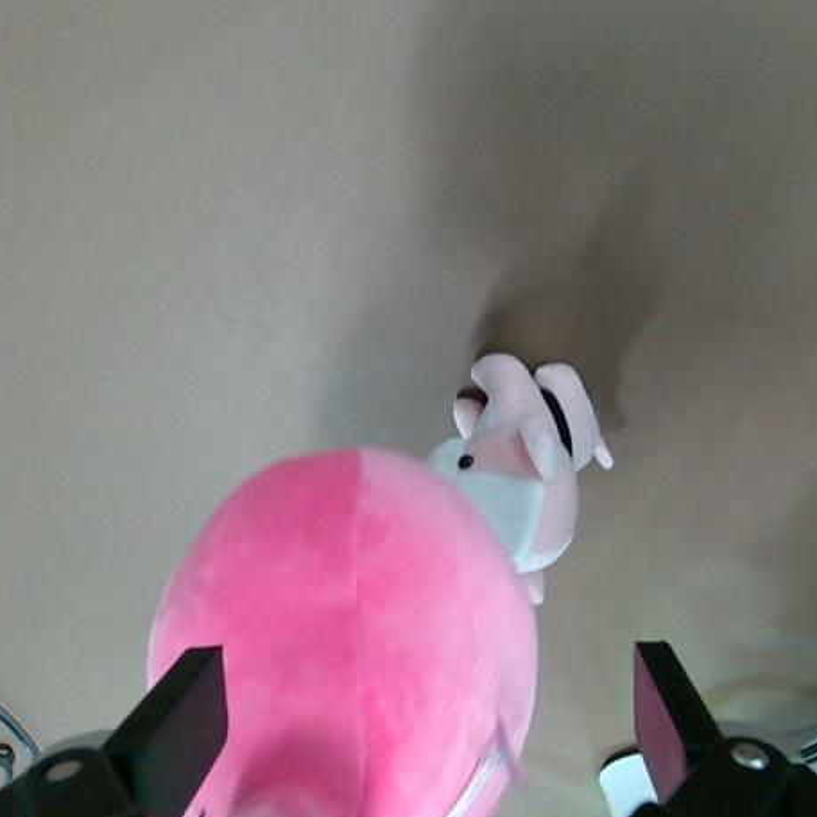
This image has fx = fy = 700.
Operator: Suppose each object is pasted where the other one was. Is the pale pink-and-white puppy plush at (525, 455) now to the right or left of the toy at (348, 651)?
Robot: left
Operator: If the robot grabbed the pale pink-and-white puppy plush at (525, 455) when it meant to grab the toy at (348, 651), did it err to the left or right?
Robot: right
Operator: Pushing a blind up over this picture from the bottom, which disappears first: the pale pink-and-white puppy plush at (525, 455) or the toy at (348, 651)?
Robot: the toy
